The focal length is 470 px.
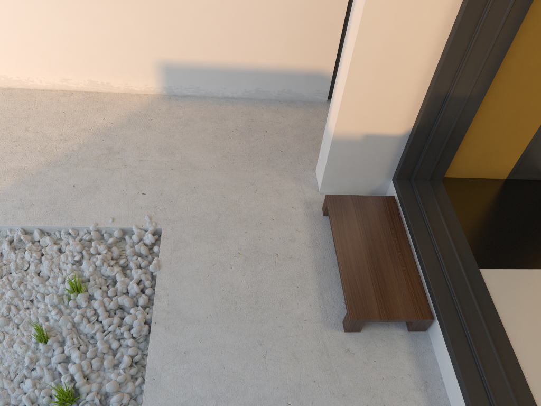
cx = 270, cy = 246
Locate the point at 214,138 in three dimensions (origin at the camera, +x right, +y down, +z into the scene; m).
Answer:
(-0.32, -0.61, 2.63)

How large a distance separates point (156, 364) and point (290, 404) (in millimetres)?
521

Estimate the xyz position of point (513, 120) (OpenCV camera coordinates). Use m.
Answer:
(1.12, -0.58, 2.14)

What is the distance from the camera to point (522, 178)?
96.1 inches

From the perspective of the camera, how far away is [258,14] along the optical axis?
8.24 feet

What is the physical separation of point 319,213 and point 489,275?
0.82 m

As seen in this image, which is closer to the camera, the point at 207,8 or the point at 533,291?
the point at 533,291

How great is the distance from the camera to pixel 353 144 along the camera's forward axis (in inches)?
86.5

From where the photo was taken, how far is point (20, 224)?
6.95 ft

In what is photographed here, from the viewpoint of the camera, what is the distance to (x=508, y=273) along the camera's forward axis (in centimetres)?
203

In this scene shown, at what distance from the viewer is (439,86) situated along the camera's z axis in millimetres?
1941

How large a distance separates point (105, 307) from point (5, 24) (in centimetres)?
171

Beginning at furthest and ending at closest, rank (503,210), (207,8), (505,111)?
(207,8)
(503,210)
(505,111)

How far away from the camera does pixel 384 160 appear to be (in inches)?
90.1

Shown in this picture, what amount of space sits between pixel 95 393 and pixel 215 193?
3.65ft

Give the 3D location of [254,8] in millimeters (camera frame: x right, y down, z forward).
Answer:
(-86, -1270, 2486)

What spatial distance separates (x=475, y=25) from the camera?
1.75 m

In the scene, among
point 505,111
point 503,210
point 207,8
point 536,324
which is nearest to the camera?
point 536,324

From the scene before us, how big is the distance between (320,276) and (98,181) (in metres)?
1.21

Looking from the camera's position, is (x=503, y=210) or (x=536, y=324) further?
(x=503, y=210)

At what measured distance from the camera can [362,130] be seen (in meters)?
2.14

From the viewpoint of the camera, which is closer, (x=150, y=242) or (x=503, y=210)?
(x=150, y=242)

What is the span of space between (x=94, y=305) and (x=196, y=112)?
4.58ft
